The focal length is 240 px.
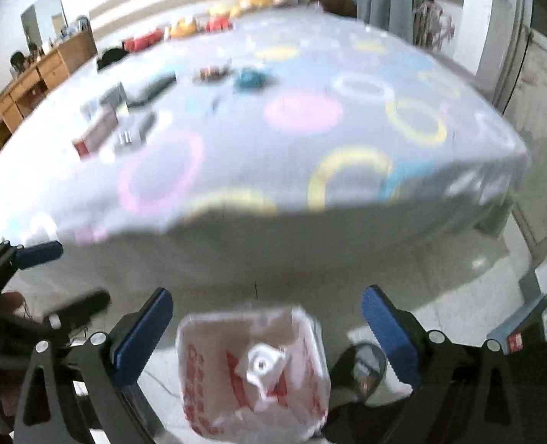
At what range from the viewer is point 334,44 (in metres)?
0.477

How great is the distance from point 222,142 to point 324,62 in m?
0.316

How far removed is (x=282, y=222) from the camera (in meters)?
0.227

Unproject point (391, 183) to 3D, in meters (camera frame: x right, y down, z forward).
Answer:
(0.123, -0.040, 0.221)

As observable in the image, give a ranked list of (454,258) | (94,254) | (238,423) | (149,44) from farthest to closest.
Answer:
(149,44) > (454,258) > (238,423) > (94,254)

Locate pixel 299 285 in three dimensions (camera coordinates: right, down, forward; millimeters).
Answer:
(70, 168, 613)

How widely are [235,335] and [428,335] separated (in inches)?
18.70

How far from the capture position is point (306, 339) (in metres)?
0.365

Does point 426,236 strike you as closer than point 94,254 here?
No

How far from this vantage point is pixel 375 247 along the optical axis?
37.8 cm

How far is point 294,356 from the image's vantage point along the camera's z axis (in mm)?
455

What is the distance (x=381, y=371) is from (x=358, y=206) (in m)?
0.447

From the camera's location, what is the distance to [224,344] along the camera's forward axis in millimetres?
478

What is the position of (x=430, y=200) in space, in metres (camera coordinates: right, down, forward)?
(0.195, -0.028, 0.247)

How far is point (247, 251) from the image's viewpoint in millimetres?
278

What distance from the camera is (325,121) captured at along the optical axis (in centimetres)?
25.1

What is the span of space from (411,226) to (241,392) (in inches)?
19.56

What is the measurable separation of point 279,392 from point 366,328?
272mm

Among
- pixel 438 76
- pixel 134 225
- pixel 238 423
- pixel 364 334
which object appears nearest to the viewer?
pixel 134 225

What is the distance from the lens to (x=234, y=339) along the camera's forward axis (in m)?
0.490

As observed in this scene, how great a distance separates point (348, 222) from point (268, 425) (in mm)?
325

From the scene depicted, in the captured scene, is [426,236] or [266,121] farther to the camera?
[426,236]

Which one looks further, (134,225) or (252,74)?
(252,74)
